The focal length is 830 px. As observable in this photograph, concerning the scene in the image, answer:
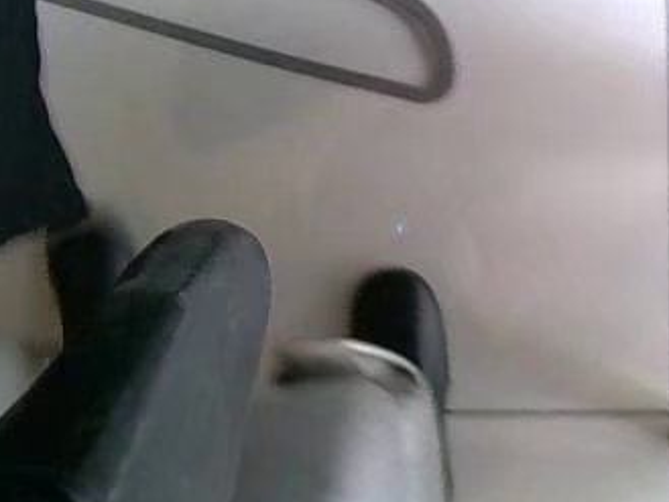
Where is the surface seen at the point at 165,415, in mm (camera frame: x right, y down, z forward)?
(-14, 13, 70)

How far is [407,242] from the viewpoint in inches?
24.04

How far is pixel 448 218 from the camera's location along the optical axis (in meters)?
0.603

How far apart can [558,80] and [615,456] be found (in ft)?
0.964

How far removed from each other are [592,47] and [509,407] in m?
0.279

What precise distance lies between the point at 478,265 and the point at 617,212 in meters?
0.110

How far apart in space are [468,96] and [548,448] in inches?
10.96

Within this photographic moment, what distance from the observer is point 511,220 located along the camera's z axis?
1.958ft

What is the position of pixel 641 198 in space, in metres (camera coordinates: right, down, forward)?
(0.227, -0.039, 0.582)

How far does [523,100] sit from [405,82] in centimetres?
8.7

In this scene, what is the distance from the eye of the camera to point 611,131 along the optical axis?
0.575 m

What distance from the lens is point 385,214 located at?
0.608m

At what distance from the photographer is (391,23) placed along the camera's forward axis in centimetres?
57.3

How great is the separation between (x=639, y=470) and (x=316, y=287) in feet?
0.948

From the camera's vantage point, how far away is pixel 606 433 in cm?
62.6

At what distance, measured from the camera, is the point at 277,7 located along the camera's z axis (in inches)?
22.68

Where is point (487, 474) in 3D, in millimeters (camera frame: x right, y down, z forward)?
(120, 174, 642)

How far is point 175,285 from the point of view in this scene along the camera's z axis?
7.7cm
